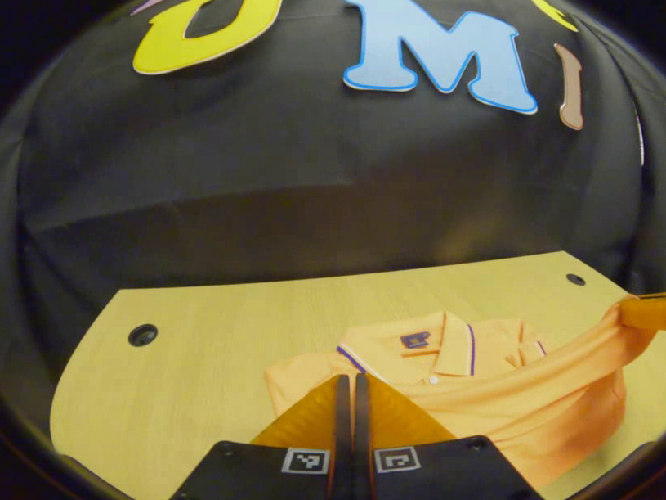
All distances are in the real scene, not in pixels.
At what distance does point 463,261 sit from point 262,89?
0.531m

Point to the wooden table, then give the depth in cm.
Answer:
[195,353], 29.5 cm

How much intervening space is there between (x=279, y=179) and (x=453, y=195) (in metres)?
0.303

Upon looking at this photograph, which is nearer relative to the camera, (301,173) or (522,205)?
(301,173)

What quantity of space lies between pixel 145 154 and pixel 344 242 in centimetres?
41.2

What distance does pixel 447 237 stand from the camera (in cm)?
47.3

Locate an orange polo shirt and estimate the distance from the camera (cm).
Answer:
(481, 385), 20.0 cm

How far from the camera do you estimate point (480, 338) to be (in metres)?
0.286

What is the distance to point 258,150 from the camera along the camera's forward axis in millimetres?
369

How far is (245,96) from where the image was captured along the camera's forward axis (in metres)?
0.332

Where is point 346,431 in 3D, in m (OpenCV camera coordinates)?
(0.004, 0.080, 0.079)

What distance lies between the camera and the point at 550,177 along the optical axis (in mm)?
423

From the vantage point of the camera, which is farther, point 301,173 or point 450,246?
point 450,246

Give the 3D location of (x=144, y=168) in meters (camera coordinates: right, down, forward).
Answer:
(-0.337, -0.166, 0.355)

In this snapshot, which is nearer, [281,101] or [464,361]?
[464,361]

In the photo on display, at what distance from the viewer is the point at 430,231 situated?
1.515ft

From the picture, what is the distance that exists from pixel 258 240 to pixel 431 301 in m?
0.308

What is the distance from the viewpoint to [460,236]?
0.475 metres

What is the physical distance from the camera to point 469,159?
392mm
